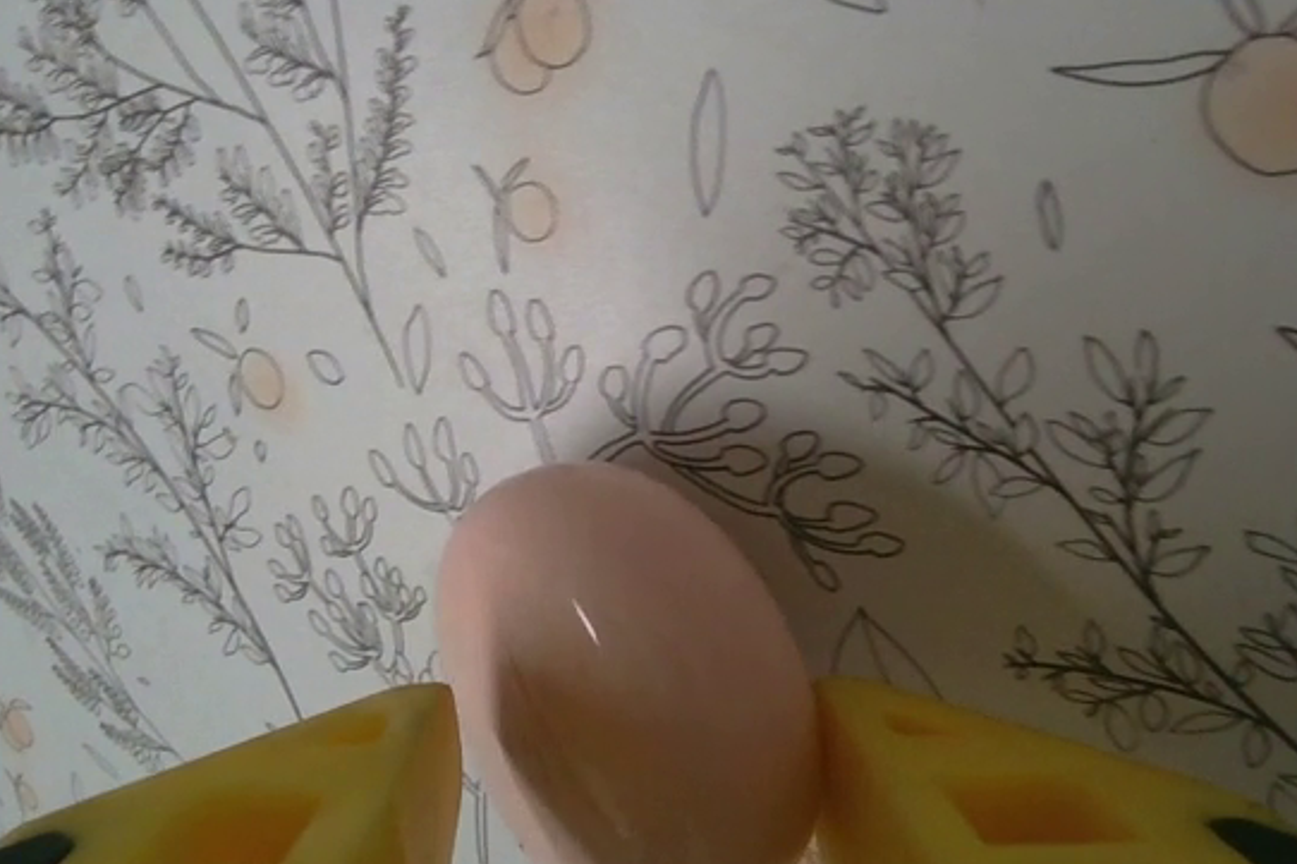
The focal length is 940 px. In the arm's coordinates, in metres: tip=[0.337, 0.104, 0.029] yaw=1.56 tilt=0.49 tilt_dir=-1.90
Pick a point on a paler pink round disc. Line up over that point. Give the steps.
Paler pink round disc: at (628, 692)
Going straight down, the gripper lands at: (633, 724)
Gap right in the picture: about 0.004 m
Gap up in the picture: about 0.010 m
Picture right, in the arm's axes = (cos(yaw), sin(yaw)) = (cos(1.56), sin(1.56)) = (0.011, 1.000)
Picture up, in the arm's axes = (-sin(yaw), cos(yaw)) = (-1.000, 0.011)
Move = gap right * picture right + gap up * picture up = 0.004 * (0.011, 1.000) + 0.010 * (-1.000, 0.011) = (-0.010, 0.004) m
Goal = tip + move = (0.337, 0.104) + (-0.010, 0.004) = (0.327, 0.108) m
Distance to move = sqrt((-0.010)^2 + 0.004^2) = 0.011 m
Already lined up (within 0.02 m)? 0.011 < 0.02, so yes
